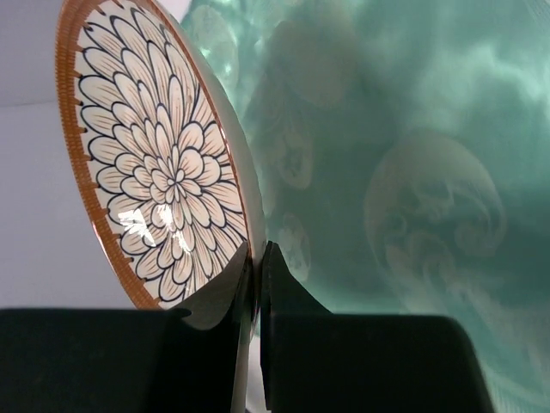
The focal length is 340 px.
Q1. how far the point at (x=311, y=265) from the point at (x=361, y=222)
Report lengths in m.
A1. ~0.080m

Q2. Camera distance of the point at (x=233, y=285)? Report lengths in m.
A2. ~0.094m

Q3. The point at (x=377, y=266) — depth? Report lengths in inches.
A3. ~9.0in

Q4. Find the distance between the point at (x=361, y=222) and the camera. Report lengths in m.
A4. ~0.229m

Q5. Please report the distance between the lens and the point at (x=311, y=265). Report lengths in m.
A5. ~0.293m

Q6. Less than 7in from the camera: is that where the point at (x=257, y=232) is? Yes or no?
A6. yes

